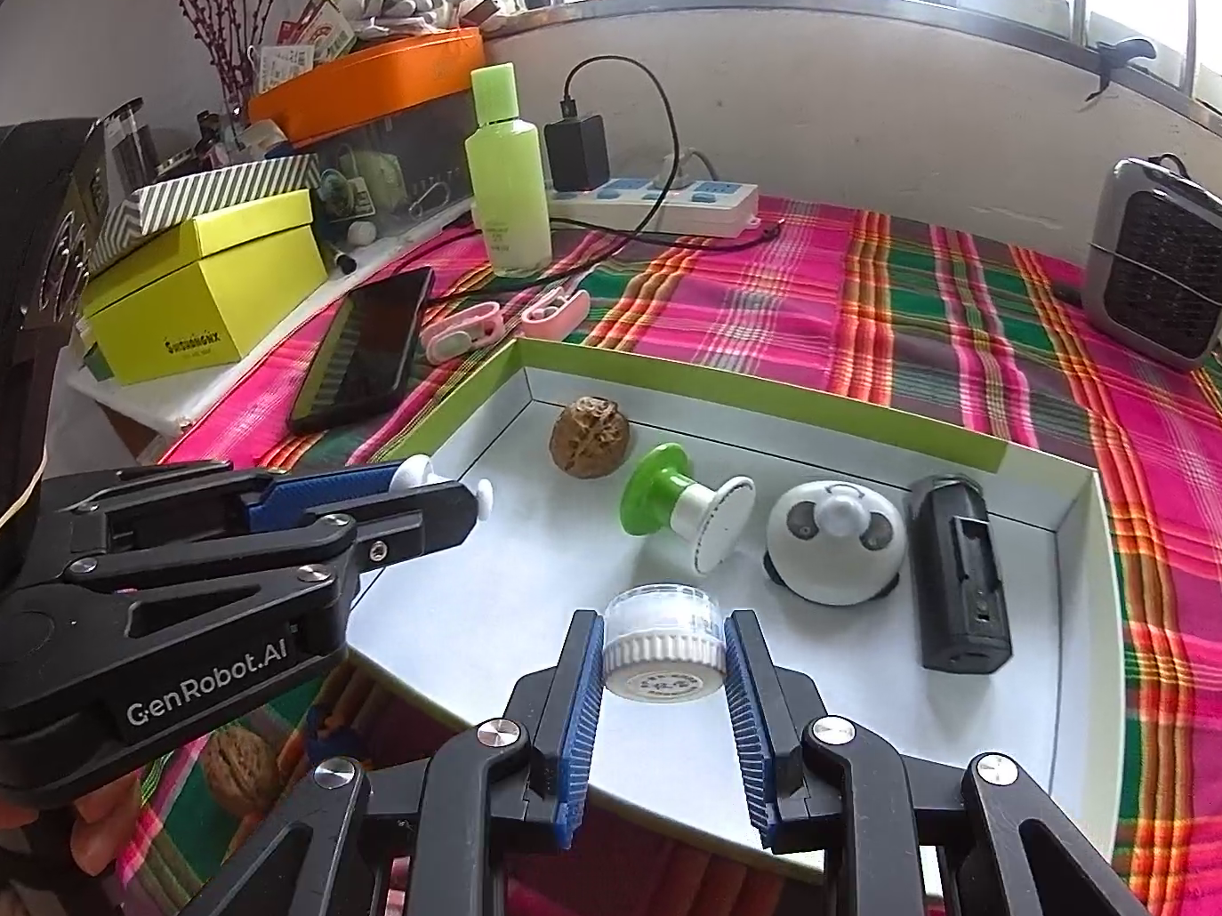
**Shifting my gaze from the black phone at pixel column 365, row 349 to the white panda dome at pixel column 836, row 542 in this shot, do my eyes move right or left?
A: right
B: left**
A

**With fake shallow focus locked on the nearest part of the scene, which of the black phone at pixel column 365, row 349 or the walnut at pixel column 591, row 435 would look crisper?
A: the walnut
B: the black phone**
A

**Turn this picture upside down. Is the black phone at pixel column 365, row 349 then on the left or right of the white panda dome at pixel column 836, row 542?
A: left
B: right**
B

